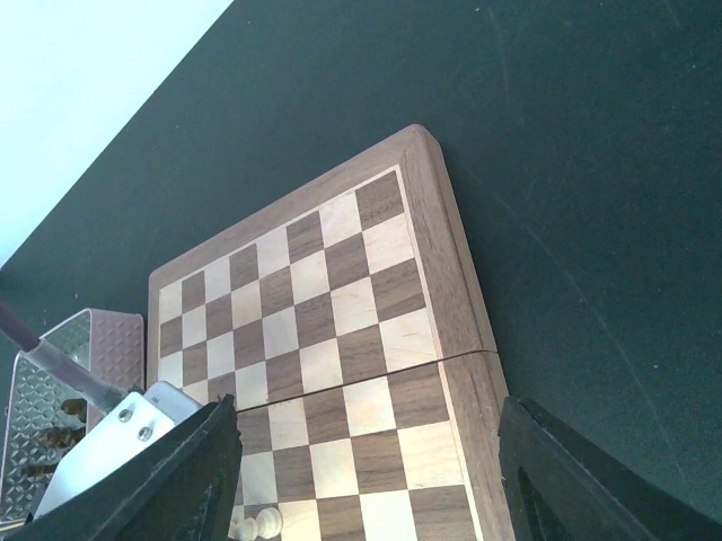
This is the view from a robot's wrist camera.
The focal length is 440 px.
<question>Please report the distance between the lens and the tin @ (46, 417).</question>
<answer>0.490 m</answer>
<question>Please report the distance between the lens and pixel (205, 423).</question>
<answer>0.079 m</answer>
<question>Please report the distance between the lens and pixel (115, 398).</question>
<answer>0.197 m</answer>
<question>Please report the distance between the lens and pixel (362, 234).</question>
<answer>0.273 m</answer>
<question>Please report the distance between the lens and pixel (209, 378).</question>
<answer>0.326 m</answer>
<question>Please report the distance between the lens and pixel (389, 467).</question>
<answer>0.229 m</answer>
